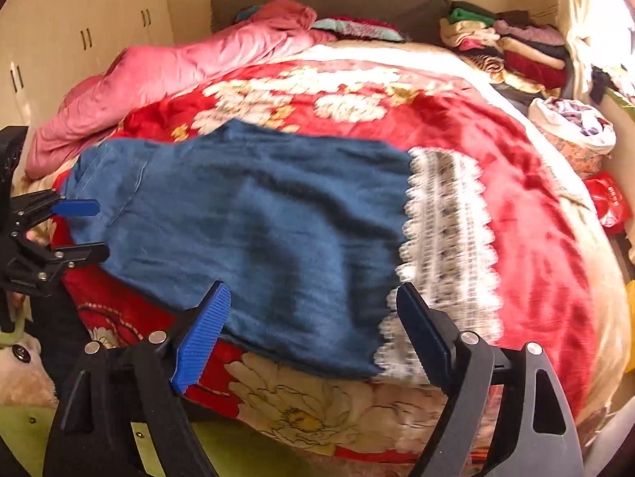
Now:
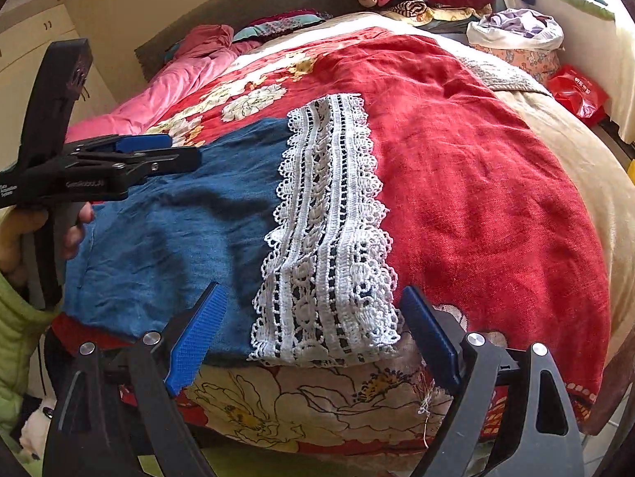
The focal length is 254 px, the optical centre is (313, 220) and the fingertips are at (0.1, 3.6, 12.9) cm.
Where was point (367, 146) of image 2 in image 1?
[487, 220]
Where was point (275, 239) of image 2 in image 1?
[406, 275]
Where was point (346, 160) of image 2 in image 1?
[473, 228]
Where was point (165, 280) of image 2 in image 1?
[260, 271]
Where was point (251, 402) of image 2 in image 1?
[333, 411]
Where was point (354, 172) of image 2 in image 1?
[480, 241]
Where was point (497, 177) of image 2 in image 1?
[553, 277]
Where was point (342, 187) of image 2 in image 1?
[471, 251]
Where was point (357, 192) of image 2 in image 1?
[483, 260]
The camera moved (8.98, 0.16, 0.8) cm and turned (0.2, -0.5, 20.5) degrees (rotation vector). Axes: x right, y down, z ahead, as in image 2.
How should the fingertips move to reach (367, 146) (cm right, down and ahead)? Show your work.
Match in image 1: (487, 220)
Lens distortion: too large to triangulate
Depth by eye ~ 15.0 cm
Right of the camera ~ 3.4 cm
Down from the camera ~ -4.6 cm
Offset = (right, down, depth) - fingertips = (3.4, -4.6, 15.0) - (0.1, 3.6, 12.9) = (3.3, -8.2, 2.1) cm
Between the fingers? no
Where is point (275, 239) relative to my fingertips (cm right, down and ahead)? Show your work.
Match in image 1: (406, 275)
Lens distortion: small
Without the rotation = (406, 275) rotated by (-0.2, 0.5, -20.5) degrees = (422, 240)
Shift in x = 422 - 275 = 147 px
Pixels from centre = 422 - 313 = 109 px
Depth = (focal length * move right - pixels from centre * move ahead) / shift = (254 * 8.98 - 109 * 0.8) / 147 = (2280.92 - 87.2) / 147 = 2193.72 / 147 = 14.9 cm
Right of the camera = (x - centre x) * depth / focal length = (275 - 313) * 14.9 / 254 = -2.2 cm
Down from the camera = (y - centre y) * depth / focal length = (239 - 220) * 14.9 / 254 = 1.1 cm
Offset = (right, down, depth) - fingertips = (-2.2, 1.1, 14.9) - (0.1, 3.6, 12.9) = (-2.3, -2.5, 2.0) cm
Between the fingers? no
